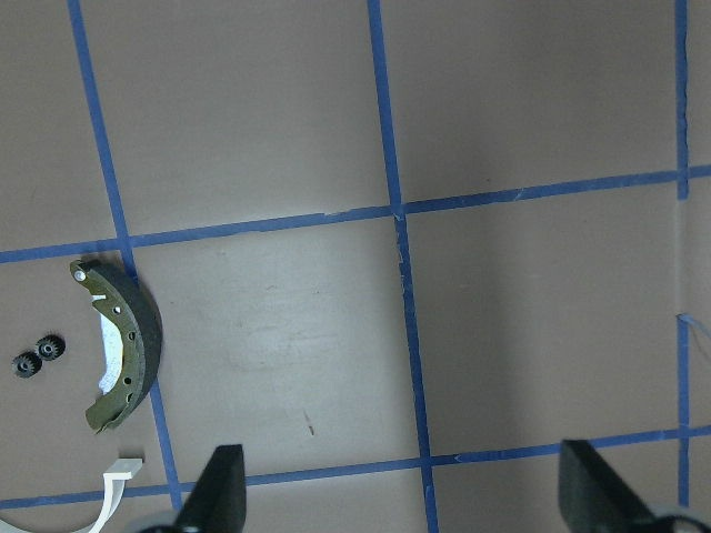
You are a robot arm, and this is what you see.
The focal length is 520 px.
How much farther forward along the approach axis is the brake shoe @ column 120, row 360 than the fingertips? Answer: The fingertips would draw even with the brake shoe @ column 120, row 360 after a forward move of 29.0 cm.
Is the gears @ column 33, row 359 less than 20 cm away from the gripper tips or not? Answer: nope
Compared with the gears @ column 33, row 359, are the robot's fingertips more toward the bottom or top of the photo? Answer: The robot's fingertips are nearer the bottom of the photo than the gears @ column 33, row 359.
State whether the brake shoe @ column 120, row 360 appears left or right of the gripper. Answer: To bring the tool in line with the brake shoe @ column 120, row 360, nudge it left.
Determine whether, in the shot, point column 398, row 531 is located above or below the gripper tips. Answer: In the shot, point column 398, row 531 is below the gripper tips.
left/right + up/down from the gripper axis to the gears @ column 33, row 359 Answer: The in-plane displacement from the gripper axis to the gears @ column 33, row 359 amounts to 30.9 cm to the left and 5.9 cm down.
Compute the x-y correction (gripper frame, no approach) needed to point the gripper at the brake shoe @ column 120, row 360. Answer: To line the gripper up with the brake shoe @ column 120, row 360 in its own frame, it should move 22.5 cm to the left and 5.7 cm down.
